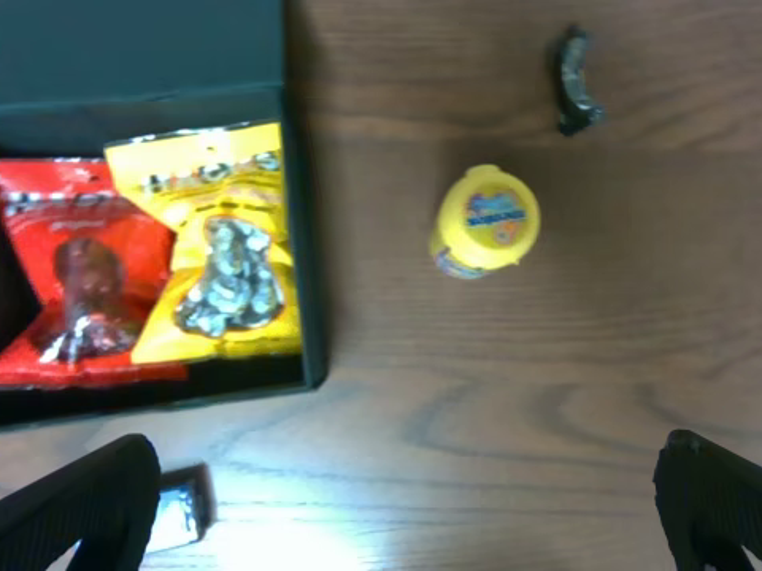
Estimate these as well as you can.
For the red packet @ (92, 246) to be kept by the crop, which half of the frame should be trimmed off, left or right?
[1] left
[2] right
2

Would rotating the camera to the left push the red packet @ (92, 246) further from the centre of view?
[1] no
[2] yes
1

